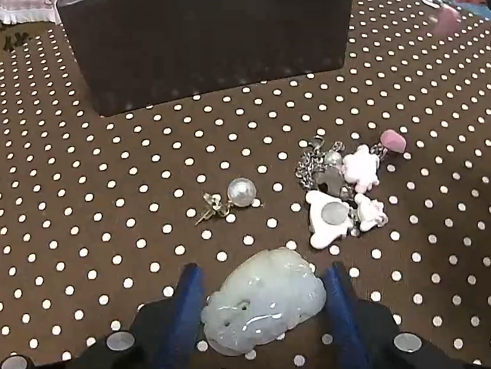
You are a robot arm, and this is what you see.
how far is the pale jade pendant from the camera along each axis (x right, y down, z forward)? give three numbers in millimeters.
(-2, 41, 115)

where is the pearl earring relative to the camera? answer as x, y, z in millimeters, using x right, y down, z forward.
(-13, 6, 144)

